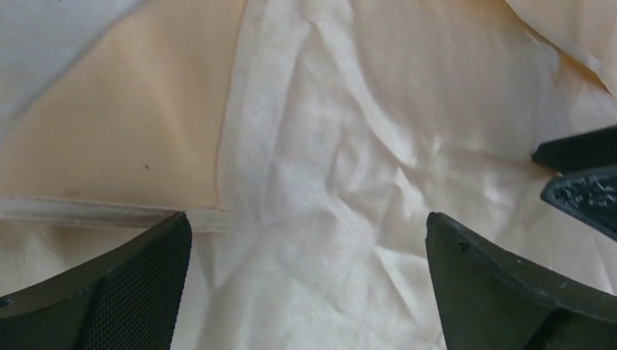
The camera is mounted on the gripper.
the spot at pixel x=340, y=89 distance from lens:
20.3 cm.
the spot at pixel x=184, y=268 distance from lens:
14.0 cm.
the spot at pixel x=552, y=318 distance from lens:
7.2 cm.
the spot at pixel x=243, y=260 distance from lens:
17.8 cm.
